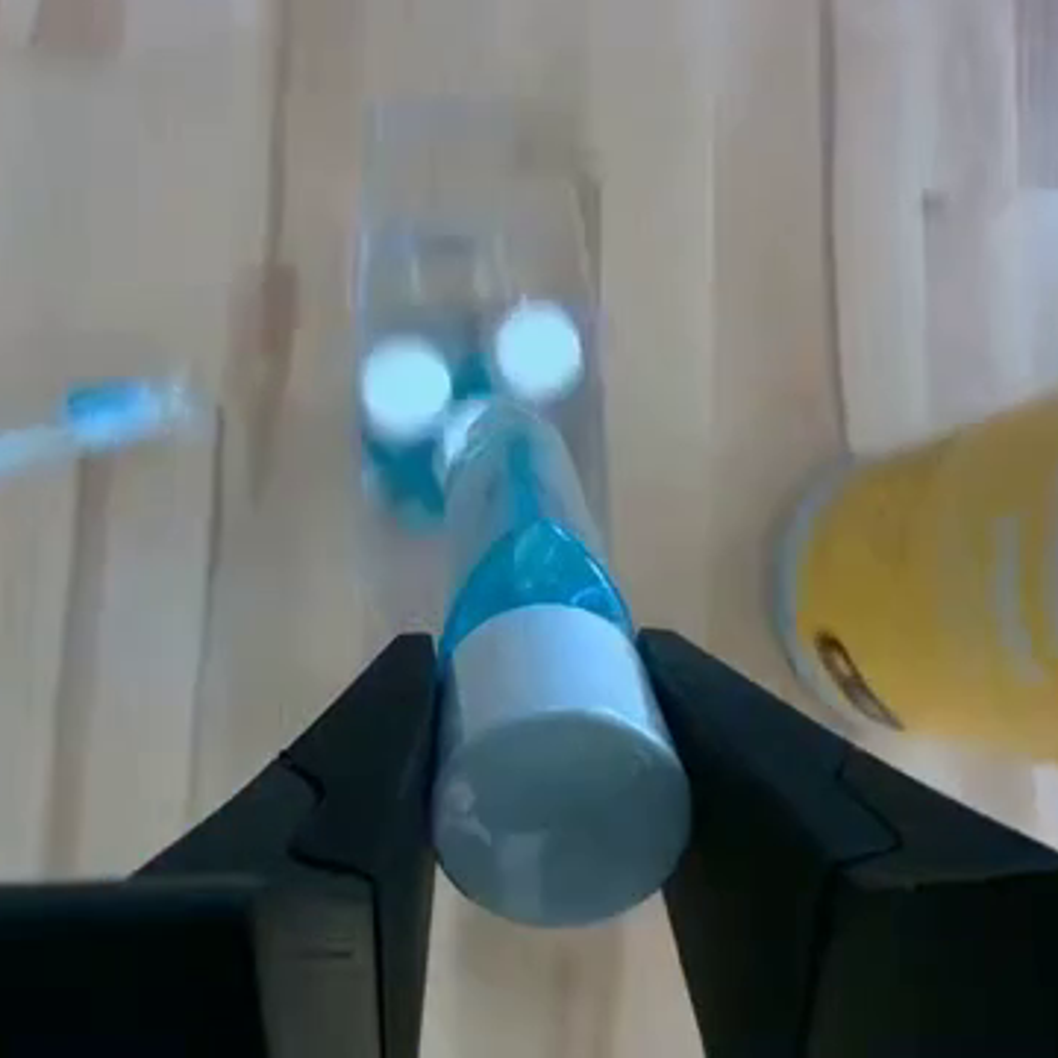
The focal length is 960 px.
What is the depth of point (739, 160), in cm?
36.5
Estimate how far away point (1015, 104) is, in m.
0.389
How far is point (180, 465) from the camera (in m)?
0.318
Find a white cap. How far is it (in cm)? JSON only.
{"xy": [404, 365], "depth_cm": 27.1}
